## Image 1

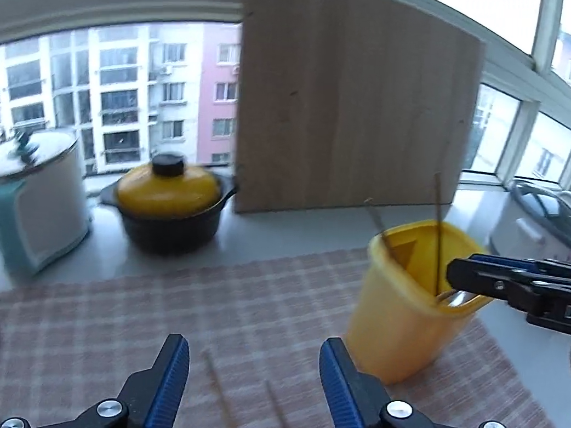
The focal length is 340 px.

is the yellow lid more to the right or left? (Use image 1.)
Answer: left
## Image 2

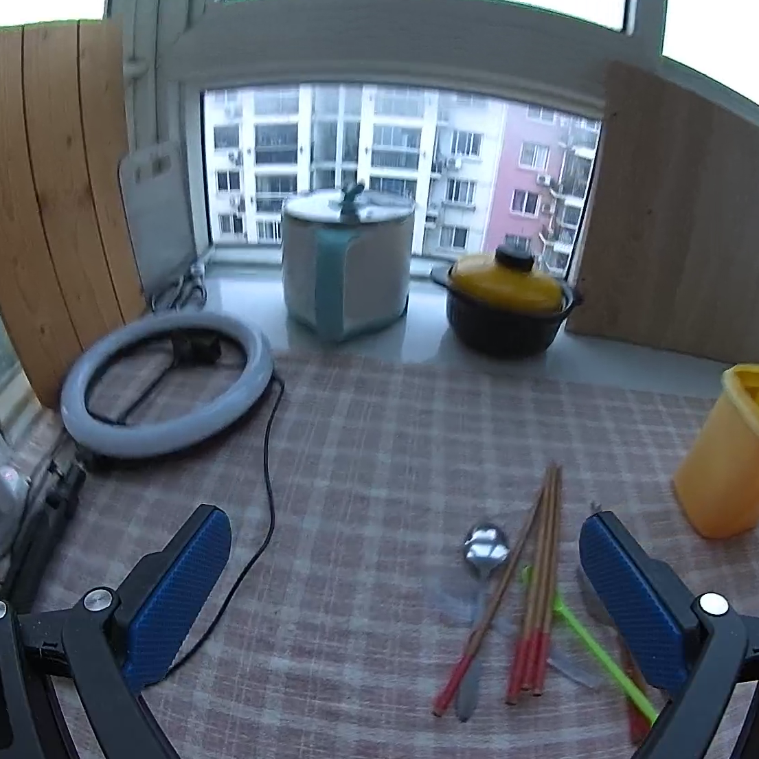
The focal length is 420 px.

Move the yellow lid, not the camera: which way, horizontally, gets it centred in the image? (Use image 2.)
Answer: left
